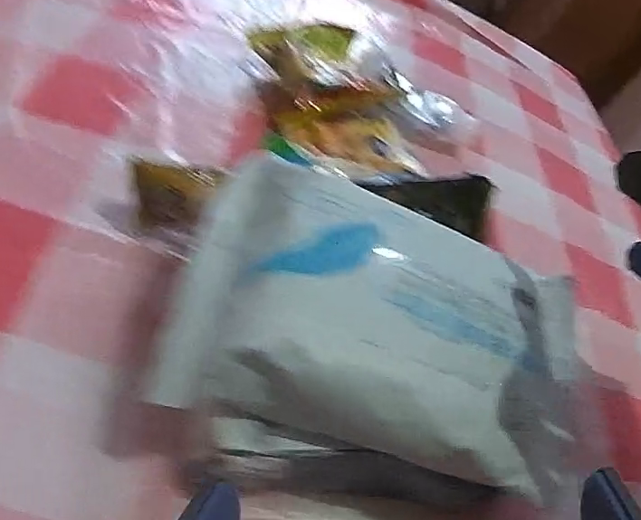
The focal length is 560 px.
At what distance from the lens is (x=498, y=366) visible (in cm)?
16.5

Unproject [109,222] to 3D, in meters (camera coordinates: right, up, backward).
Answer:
(-0.087, 0.017, -0.217)

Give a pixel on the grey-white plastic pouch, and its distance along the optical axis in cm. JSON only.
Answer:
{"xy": [381, 342], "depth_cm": 15.2}

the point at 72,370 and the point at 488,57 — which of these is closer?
the point at 72,370

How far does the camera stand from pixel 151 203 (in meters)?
0.22

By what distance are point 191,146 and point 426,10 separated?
0.37 m

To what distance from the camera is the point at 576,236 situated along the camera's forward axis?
1.180ft

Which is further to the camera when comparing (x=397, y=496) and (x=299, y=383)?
(x=397, y=496)

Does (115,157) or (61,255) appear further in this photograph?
(115,157)

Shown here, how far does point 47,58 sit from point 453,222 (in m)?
0.23

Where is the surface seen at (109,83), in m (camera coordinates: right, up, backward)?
(-0.114, 0.095, -0.272)

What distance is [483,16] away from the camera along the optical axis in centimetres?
233.4

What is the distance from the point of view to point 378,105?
1.032ft

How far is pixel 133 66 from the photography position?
0.29 m

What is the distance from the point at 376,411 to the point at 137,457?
0.08 m

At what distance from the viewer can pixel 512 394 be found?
162mm

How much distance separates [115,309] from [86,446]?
53mm

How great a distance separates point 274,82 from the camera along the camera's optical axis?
1.078ft
